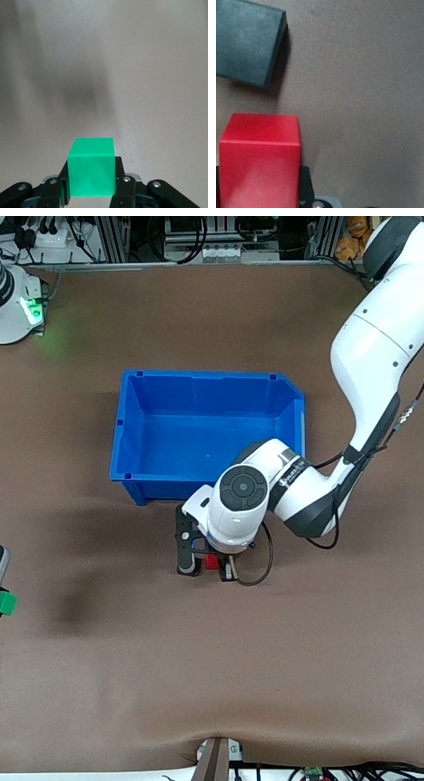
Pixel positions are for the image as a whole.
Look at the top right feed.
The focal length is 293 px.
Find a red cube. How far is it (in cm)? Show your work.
Location: (260, 162)
Edge pixels: (219, 162), (300, 165)
Apparent span = √((300 - 219)² + (165 - 162)²) = 81 px
True span ≈ 3.6 cm
Depth = focal length · true span / apparent span = 293 · 3.6 / 81 = 13.0 cm
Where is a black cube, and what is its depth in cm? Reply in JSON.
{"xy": [239, 38], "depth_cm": 13.1}
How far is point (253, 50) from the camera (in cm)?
13.1
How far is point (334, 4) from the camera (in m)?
0.165
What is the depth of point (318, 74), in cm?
16.8
